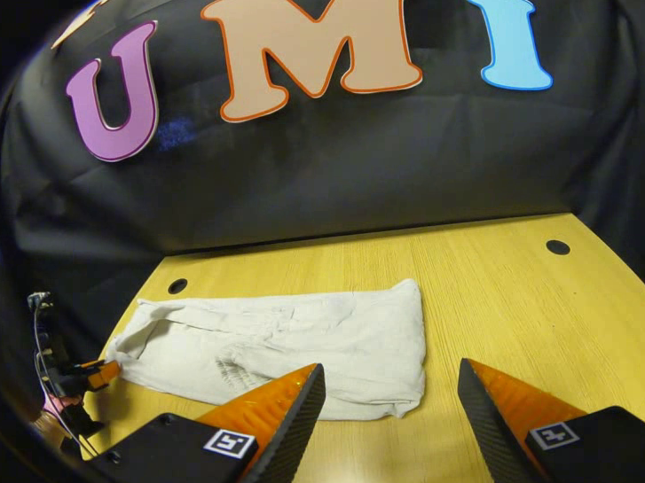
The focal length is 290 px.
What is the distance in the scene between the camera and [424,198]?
1.777ft

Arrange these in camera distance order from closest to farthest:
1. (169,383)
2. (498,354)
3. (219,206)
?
(498,354)
(169,383)
(219,206)

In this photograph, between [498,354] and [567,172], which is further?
[567,172]

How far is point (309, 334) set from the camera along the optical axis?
0.428 metres

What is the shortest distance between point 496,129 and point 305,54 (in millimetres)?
376

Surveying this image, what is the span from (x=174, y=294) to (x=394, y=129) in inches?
26.26

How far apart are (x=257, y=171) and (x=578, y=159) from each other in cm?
68.2

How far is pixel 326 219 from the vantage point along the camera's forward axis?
59.9 centimetres

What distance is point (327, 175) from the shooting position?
531mm

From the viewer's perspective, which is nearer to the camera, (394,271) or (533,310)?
(533,310)

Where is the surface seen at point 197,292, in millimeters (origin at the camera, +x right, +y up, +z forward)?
(-314, -134, 642)

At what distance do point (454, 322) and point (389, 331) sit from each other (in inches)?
4.12

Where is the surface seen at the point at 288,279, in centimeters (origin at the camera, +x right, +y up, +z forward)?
(-7.3, -9.0, 59.2)

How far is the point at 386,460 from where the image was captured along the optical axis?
0.218m

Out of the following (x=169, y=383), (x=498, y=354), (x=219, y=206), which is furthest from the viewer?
(x=219, y=206)

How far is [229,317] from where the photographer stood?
541 mm

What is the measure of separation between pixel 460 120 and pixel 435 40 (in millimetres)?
181

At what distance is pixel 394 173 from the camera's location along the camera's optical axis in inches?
20.16

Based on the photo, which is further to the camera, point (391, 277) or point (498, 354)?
point (391, 277)

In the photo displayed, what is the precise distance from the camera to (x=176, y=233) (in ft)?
2.170

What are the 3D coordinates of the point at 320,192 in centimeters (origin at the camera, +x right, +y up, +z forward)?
(-0.6, 11.0, 55.9)

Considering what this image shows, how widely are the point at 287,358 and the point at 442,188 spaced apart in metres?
0.455

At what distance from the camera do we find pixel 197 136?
19.34 inches
